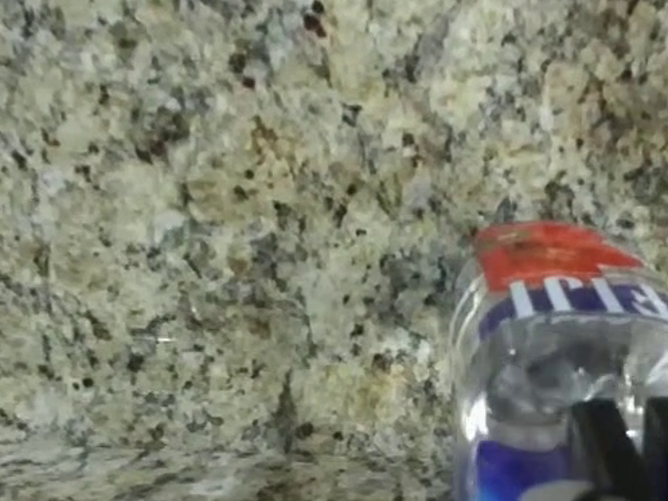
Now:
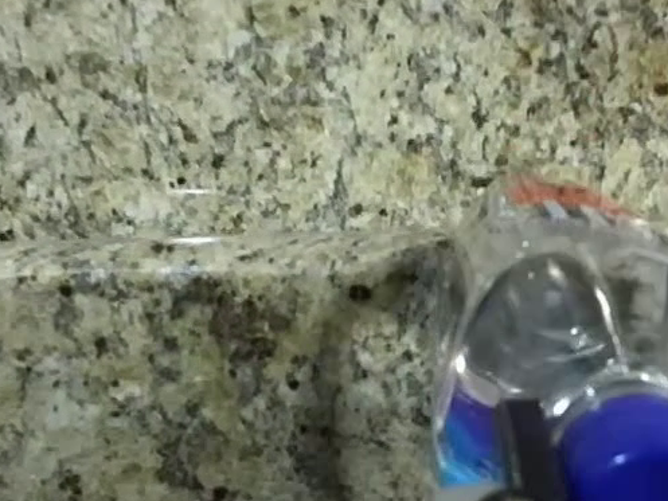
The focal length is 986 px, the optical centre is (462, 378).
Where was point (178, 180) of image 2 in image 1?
[84, 382]
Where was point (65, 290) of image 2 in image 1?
out of view
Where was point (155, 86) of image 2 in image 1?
[59, 270]
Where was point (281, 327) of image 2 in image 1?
out of view
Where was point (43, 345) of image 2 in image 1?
out of view
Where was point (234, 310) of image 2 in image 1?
out of view
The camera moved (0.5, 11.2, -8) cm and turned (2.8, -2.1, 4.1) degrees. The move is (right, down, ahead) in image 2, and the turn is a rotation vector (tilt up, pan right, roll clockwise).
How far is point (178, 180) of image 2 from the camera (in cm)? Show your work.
Match in image 1: (84, 382)
Lens distortion: small
Corrected for the turn = (84, 382) rotated by (-2.8, 2.1, -4.1) degrees = (127, 455)
Shift in y = 455 - 180 = 275 px
Pixels from centre = 455 - 378 = 77 px
Depth = (focal length · move down - pixels from centre · move ahead) / shift = (986 · 11.2 - 77 · (-8)) / 275 = (11043.2 - (-616)) / 275 = 11659.2 / 275 = 42.4 cm
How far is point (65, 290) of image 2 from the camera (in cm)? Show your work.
Match in image 1: out of view, so can't triangulate
Estimated depth ≈ 32.0 cm
